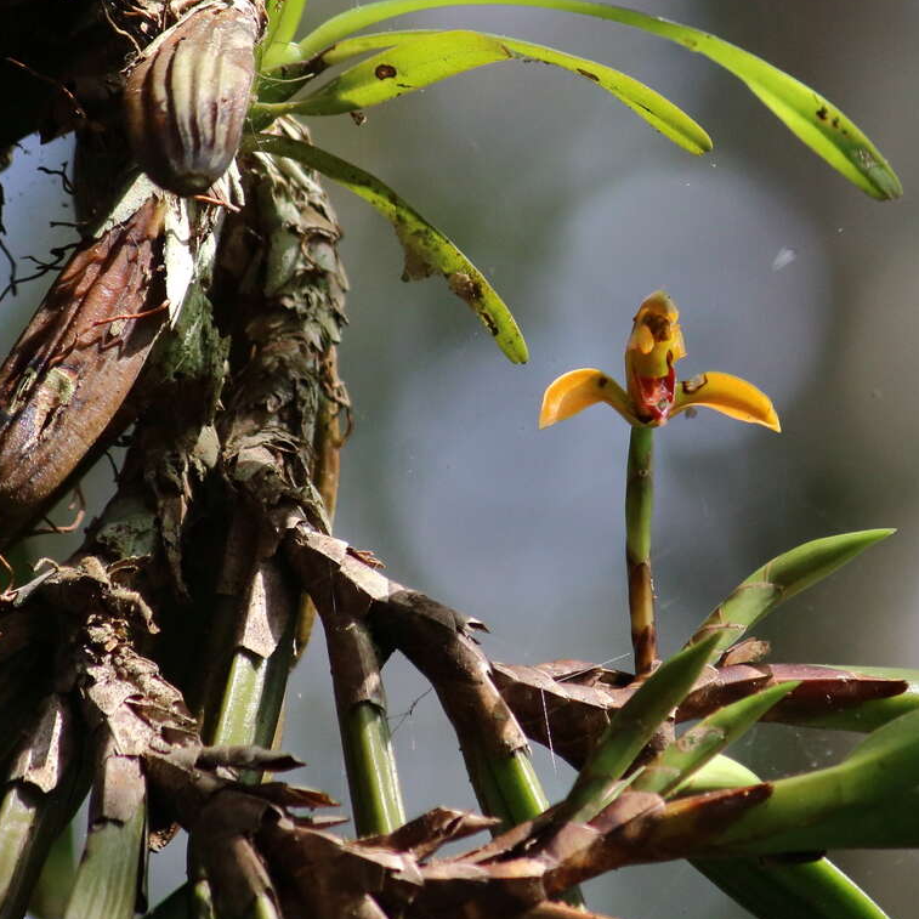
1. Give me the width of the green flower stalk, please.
3 cm.
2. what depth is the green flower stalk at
27 cm.
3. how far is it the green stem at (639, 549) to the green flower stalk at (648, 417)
2 cm.
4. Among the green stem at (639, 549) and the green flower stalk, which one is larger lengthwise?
The green flower stalk.
